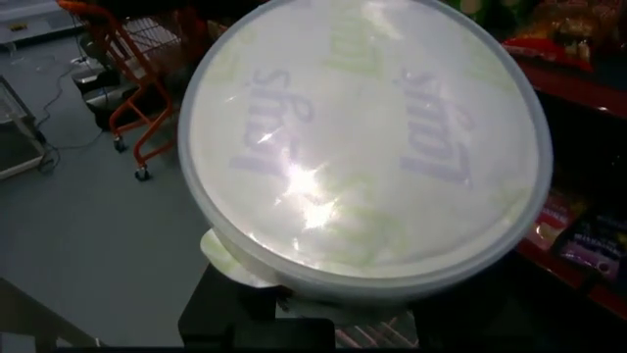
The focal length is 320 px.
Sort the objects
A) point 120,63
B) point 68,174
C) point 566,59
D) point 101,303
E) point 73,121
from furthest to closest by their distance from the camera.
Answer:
point 73,121
point 68,174
point 120,63
point 101,303
point 566,59

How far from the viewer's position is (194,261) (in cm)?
146.6

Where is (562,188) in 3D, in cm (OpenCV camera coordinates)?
(69.8, 1.6, 90.3)

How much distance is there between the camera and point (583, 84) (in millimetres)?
572

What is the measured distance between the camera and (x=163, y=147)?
1944 mm

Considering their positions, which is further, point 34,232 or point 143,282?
point 34,232

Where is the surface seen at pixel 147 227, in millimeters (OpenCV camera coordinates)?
(-868, 232, 1643)

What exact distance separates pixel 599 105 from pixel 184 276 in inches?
58.55

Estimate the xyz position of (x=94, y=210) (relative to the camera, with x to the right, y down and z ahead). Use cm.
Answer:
(-124.1, 15.3, 178.1)

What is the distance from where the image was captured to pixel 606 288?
2.361 ft

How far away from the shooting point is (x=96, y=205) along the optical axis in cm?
180.9

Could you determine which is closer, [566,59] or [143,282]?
[566,59]

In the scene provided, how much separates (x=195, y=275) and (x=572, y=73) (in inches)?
56.71

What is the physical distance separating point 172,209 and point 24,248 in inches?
31.04

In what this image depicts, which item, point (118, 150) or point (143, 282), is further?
point (118, 150)

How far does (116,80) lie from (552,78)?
8.717ft

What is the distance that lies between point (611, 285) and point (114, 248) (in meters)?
1.874

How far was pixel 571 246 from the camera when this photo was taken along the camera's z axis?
77.6 centimetres

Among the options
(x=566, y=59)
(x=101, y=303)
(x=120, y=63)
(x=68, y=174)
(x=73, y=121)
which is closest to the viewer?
(x=566, y=59)

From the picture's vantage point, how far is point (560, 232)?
0.802 meters

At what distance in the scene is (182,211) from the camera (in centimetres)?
167.7

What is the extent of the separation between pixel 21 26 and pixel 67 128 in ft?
7.325

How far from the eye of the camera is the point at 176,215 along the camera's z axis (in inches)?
65.71
